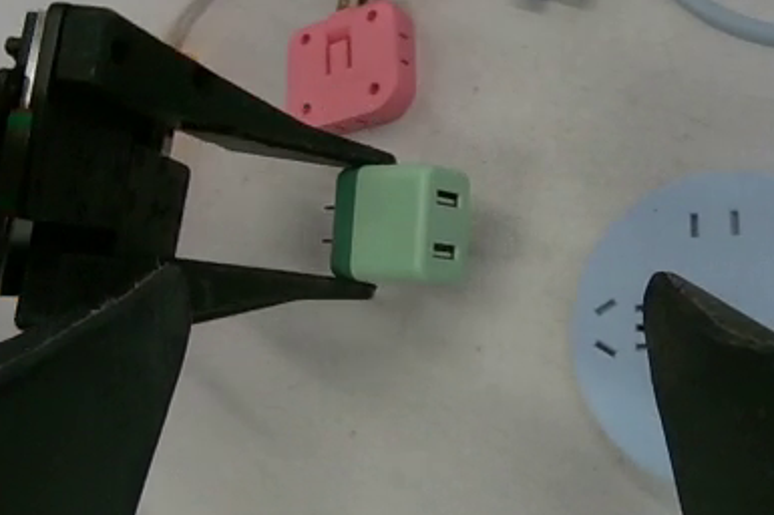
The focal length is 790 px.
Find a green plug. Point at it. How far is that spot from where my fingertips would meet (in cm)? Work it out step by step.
Where the fingertips would meet: at (415, 288), depth ≈ 14.9 cm
Green plug: at (401, 224), depth ≈ 26.4 cm
Ahead = object depth - fingertip depth = 26.4 - 14.9 = 11.5 cm
Right of the fingertips ≈ -1.0 cm
Down from the fingertips ≈ -0.9 cm
Total distance = √(ahead² + right² + down²) = √(11.5² + (-1.0)² + (-0.9)²) = 11.6 cm
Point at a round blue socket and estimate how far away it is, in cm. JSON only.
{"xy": [750, 238], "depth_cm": 24.5}
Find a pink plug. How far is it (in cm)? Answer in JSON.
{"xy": [352, 63], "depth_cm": 36.4}
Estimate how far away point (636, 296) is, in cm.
26.1
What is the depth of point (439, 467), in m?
0.319
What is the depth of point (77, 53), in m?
0.211
